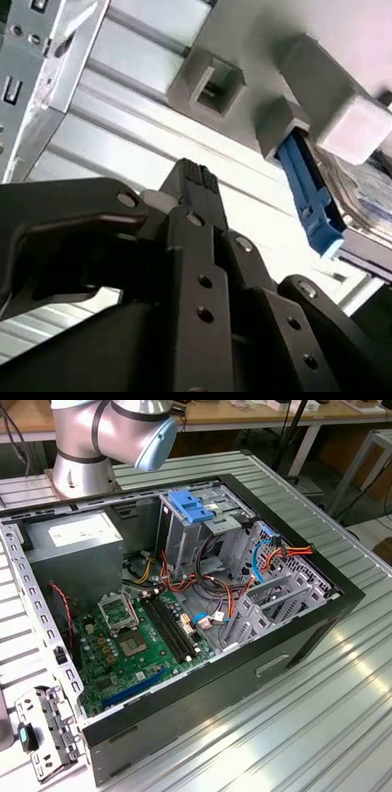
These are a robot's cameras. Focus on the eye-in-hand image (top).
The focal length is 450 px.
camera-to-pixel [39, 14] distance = 161 millimeters
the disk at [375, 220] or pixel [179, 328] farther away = The disk at [375, 220]
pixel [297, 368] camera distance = 82 millimeters
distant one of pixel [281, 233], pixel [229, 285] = Pixel [281, 233]
